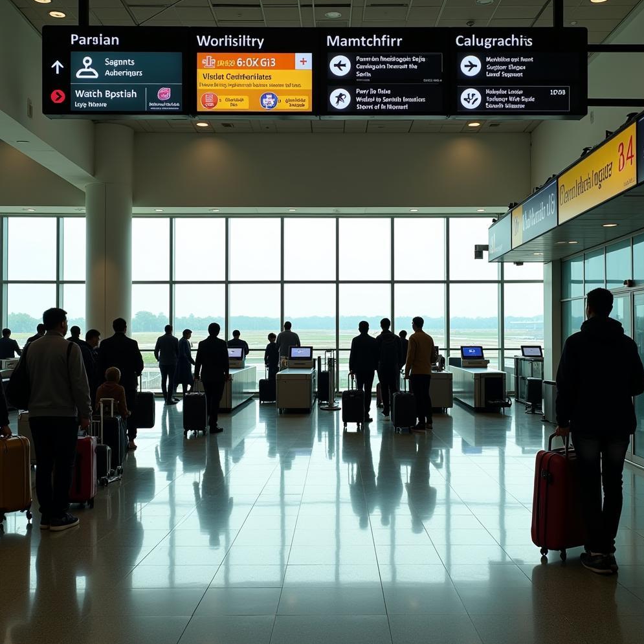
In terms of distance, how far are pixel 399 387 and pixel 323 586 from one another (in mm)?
8588

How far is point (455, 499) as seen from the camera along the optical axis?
6268 millimetres

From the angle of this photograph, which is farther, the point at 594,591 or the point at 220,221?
the point at 220,221

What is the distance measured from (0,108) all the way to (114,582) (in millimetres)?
6953

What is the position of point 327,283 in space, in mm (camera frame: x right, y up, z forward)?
(150, 988, 17906)

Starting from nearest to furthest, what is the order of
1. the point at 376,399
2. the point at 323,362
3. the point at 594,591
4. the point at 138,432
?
the point at 594,591 → the point at 138,432 → the point at 376,399 → the point at 323,362

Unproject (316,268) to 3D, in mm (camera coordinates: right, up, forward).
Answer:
(-134, 1374, 17921)

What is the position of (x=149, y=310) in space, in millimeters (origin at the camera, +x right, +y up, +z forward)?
(-4456, 286, 17915)

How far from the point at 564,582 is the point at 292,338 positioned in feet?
38.6

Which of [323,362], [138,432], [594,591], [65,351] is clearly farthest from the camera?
[323,362]

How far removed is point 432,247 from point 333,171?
3.88 metres

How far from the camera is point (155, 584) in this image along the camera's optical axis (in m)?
4.13

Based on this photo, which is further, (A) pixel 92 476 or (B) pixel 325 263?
(B) pixel 325 263

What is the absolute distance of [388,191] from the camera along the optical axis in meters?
15.4

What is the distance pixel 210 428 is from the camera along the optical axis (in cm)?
1073

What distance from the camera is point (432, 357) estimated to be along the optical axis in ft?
39.3

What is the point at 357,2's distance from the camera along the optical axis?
9.54 meters

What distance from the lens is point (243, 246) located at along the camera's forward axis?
702 inches

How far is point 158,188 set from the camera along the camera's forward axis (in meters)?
15.3

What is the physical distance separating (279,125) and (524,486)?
1036cm

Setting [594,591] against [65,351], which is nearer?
[594,591]

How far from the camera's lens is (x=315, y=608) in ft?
12.4

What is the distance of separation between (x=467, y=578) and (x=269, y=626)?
135 cm
